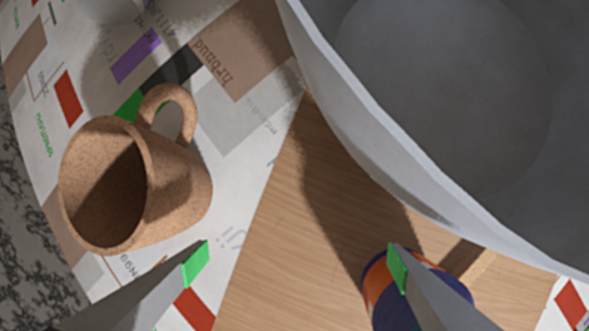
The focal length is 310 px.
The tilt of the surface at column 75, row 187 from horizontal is 89 deg.
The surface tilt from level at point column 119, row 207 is 86 deg.
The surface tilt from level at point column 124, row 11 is 90 deg.
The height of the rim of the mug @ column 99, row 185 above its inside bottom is 0.086 m.
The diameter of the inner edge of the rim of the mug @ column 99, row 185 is 0.064 m.
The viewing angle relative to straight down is 8 deg.
